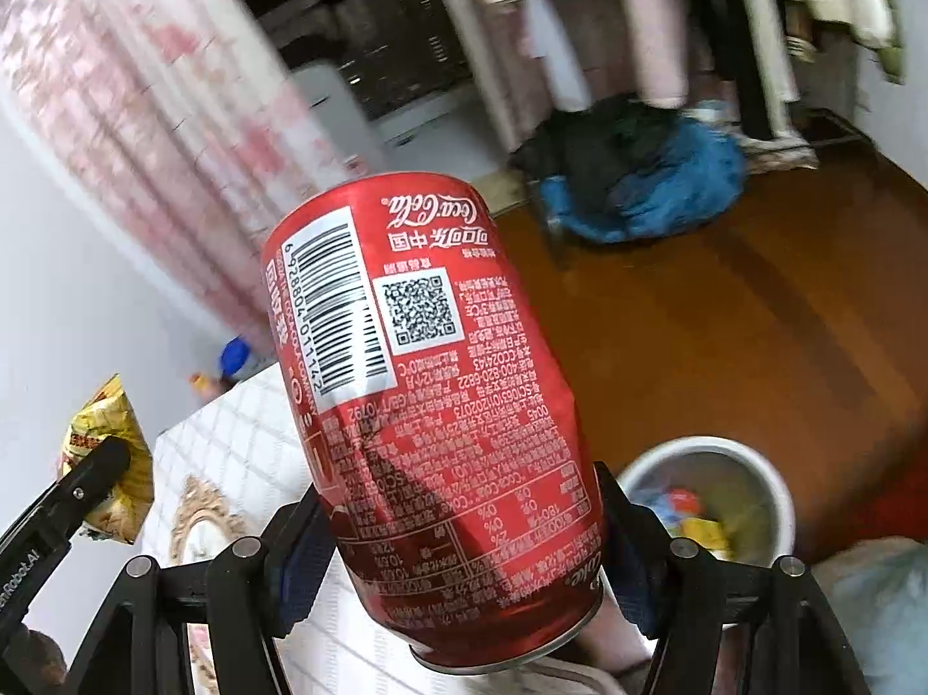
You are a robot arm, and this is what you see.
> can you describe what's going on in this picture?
a black gripper is holding an upside-down soda can in front of the camera, above a table with a white patterned cover. another gripper arm on the left is holding a yellow packet. behind them there's a brown floor with a round bin, a pink floral curtain, and some hanging clothes with a dark and blue pile beneath them.
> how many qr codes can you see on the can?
just one
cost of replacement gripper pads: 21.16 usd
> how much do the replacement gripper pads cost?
21.16 usd
> Ranking the white trash bin seen at (708, 494) and the dented red cola can seen at (427, 401) by distance from the camera, which comes out farther?
white trash bin
> need width of the dented red cola can seen at (427, 401)
I need it in millimetres.
62
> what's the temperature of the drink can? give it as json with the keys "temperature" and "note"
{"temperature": null, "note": "can't tell the can's temperature from a photo"}
